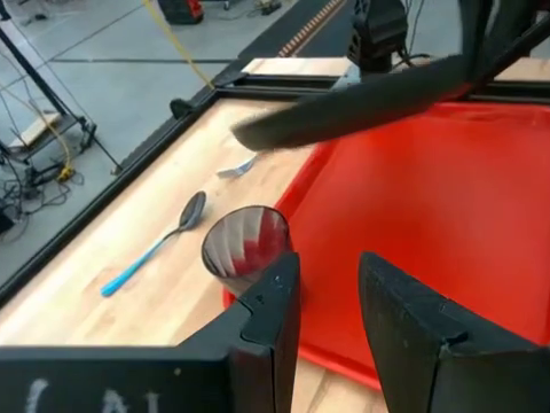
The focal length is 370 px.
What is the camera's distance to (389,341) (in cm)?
7.9

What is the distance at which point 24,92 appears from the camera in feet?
9.76

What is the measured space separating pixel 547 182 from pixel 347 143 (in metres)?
0.28

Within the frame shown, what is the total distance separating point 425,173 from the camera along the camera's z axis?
20.00 inches

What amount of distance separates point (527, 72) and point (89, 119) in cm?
320.8

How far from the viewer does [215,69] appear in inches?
125.37

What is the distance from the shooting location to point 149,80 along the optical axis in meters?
3.40

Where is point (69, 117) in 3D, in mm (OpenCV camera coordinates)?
(-1520, -657, 2824)

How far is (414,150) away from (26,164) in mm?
2768

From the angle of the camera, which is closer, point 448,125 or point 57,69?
point 448,125

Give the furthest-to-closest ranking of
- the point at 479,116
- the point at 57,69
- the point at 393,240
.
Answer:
the point at 57,69, the point at 479,116, the point at 393,240

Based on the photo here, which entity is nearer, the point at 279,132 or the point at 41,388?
the point at 41,388

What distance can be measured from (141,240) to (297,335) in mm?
541

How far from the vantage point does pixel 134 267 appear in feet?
1.78

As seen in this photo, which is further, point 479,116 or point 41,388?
point 479,116

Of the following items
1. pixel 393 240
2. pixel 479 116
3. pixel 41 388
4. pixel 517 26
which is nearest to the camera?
pixel 41 388

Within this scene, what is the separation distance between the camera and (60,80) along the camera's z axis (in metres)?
3.95

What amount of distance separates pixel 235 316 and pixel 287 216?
453mm

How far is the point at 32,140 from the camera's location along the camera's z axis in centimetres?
259.5

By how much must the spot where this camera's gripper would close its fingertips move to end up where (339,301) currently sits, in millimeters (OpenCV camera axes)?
(57, 86, 303)

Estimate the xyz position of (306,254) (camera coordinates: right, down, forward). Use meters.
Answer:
(0.041, 0.061, 0.472)

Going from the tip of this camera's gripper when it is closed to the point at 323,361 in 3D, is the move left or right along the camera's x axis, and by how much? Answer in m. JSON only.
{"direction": "right", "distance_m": 0.031}

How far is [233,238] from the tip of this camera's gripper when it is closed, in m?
0.29

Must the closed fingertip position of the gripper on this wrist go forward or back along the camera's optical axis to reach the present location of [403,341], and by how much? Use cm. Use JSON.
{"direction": "back", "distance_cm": 3.8}

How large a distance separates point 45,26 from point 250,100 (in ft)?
18.68

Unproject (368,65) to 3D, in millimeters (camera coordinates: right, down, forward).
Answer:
(156, -233, 609)

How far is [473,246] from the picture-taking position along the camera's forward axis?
1.340 ft
